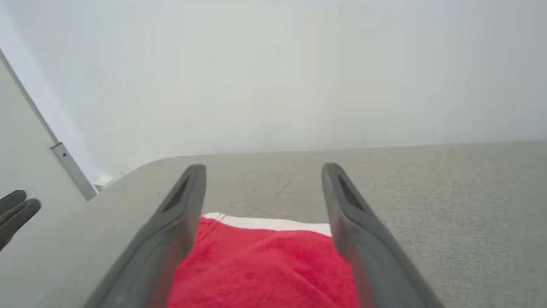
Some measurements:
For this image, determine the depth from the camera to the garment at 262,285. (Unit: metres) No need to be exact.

Approximately 0.18 m.

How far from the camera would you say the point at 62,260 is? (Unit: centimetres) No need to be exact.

Somewhere near 37 cm.

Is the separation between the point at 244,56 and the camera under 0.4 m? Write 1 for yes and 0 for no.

0

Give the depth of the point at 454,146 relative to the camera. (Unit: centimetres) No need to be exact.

The point at 454,146 sits about 35 cm away.

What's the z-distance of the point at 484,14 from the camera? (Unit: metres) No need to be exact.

0.38 m.

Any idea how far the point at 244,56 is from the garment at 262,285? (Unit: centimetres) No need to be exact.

The distance is about 49 cm.

